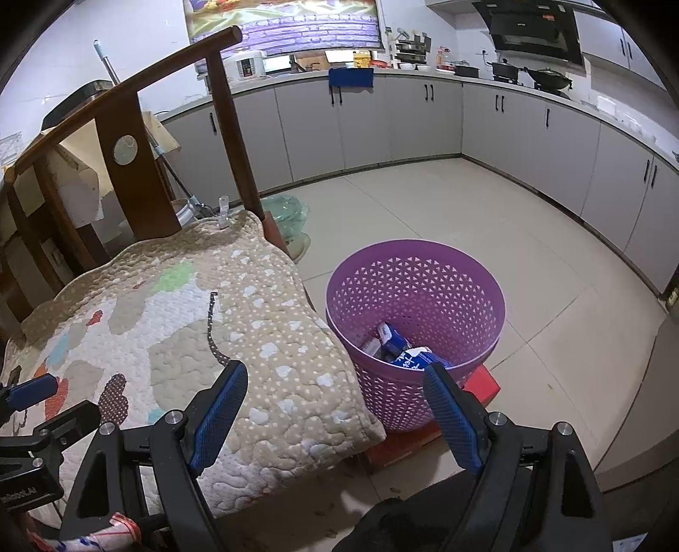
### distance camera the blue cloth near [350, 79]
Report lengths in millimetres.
approx. 1220 mm

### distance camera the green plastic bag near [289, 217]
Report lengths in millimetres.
approx. 930 mm

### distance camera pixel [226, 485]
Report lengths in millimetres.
approx. 158 mm

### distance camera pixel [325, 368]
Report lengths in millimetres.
approx. 208 mm

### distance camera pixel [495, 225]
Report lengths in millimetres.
approx. 1107 mm

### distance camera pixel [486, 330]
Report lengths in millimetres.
approx. 290 mm

